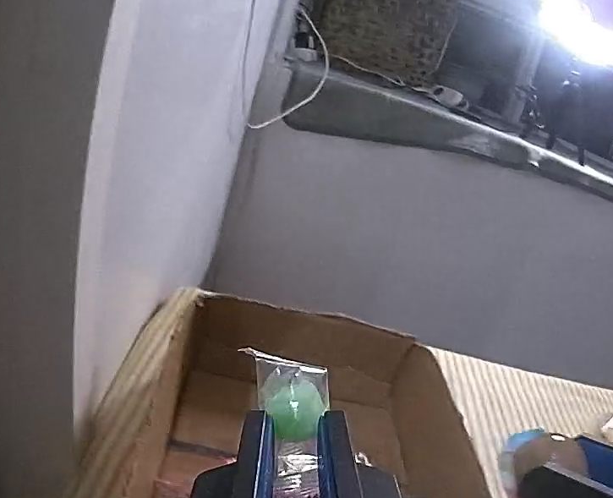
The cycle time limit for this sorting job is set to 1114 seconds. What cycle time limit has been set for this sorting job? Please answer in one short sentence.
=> The cycle time limit is 1114 seconds.
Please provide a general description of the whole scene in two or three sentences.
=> A gripper with dark fingers holds a round green item in clear plastic packaging above an open brown cardboard box. The box rests on a striped surface beside pale walls, with a few other objects partly visible at the lower right. Above, a ledge holds a cable and other items, and a bright light shines at the upper right.
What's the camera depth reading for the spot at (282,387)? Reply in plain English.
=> 0.13m.
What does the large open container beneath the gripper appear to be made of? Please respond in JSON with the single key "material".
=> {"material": "cardboard"}
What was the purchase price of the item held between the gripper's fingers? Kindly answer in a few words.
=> Cannot be determined from the photo.
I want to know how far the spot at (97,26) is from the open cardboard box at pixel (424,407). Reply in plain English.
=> Roughly 0.29m in a straight line.
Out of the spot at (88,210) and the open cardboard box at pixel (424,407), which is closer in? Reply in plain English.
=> the spot at (88,210)
